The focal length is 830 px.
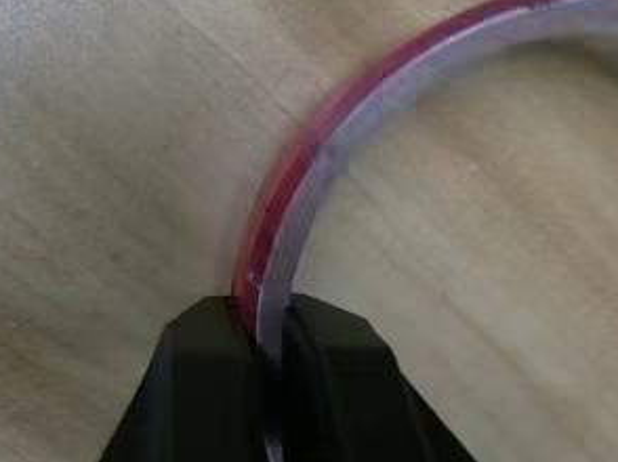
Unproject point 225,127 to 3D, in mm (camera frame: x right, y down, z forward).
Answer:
(-11, -13, 106)

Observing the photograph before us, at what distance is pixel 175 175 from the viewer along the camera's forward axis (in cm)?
10.4

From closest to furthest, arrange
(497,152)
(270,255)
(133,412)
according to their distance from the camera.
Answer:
(133,412), (270,255), (497,152)

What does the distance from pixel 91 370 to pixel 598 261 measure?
7.5 cm

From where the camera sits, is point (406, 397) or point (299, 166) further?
point (299, 166)

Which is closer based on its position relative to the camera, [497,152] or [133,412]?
[133,412]

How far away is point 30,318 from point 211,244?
2.5 centimetres

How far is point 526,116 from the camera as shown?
0.397 ft

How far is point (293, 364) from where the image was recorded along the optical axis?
0.274 feet

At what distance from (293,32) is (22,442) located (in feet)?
0.21

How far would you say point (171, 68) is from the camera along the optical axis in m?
0.10

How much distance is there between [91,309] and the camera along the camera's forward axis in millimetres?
102

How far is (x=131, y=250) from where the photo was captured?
0.10 m

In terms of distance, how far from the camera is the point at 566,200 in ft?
0.41

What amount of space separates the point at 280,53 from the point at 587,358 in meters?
0.07

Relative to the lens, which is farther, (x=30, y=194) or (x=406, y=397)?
(x=30, y=194)

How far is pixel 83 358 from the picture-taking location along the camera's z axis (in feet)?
0.34

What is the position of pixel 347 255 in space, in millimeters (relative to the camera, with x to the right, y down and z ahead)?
(5, 3, 114)

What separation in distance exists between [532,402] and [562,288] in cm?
1.7

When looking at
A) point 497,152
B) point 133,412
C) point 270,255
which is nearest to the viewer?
point 133,412

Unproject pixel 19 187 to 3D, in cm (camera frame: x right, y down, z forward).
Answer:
(-3.5, -0.5, 9.7)

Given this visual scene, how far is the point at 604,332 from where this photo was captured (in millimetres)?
131

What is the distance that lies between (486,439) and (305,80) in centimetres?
5.8
